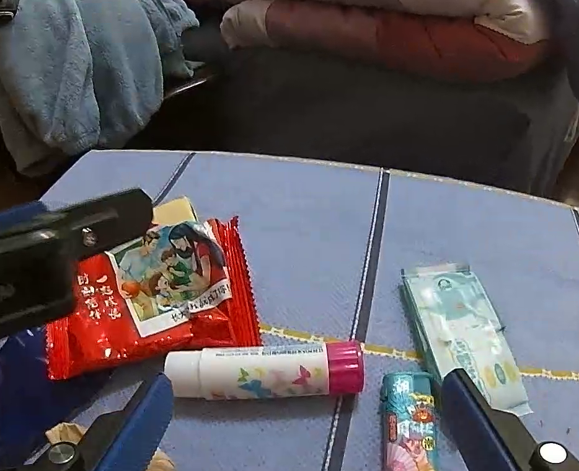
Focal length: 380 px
Distance of the surface at (352,422) from the lens, in mm? No need to be exact. Answer: Close to 150 millimetres.
How far from the camera would you say the surface at (49,241) is, in mm? No need to be exact. Answer: I'd estimate 79 millimetres.
Need the farther of the surface at (167,57) and the surface at (301,4) from the camera. Answer: The surface at (167,57) is the more distant one.
Would the surface at (268,300) be farther from the viewpoint than the surface at (245,35)? (Y/N) Answer: N
